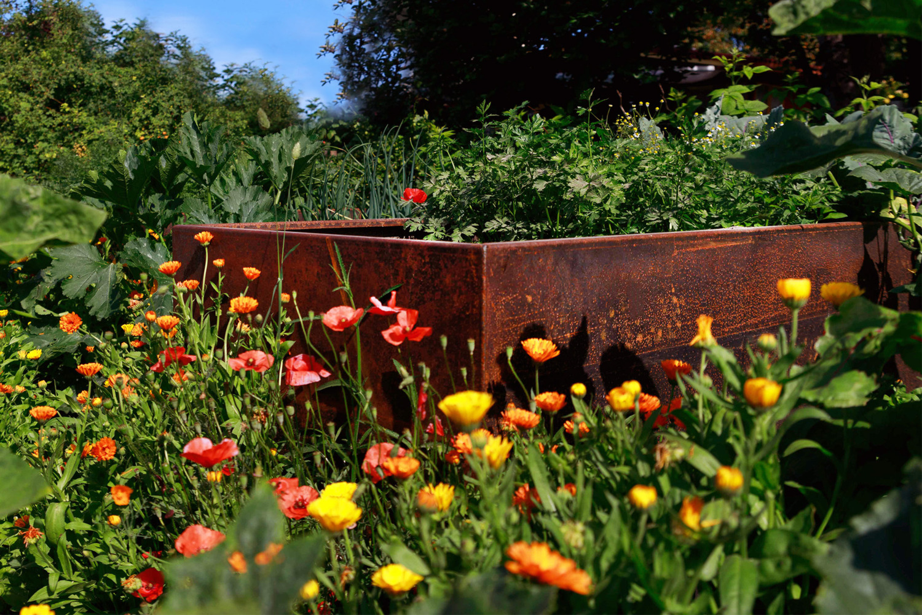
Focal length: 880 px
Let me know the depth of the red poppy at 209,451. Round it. roughly 1.1 m
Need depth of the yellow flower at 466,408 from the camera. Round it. roughly 0.9 m
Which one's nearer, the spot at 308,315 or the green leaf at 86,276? the spot at 308,315
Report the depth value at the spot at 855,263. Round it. roughly 1.8 m
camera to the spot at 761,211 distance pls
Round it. roughly 1.8 m
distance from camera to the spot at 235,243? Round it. roughly 1.7 m
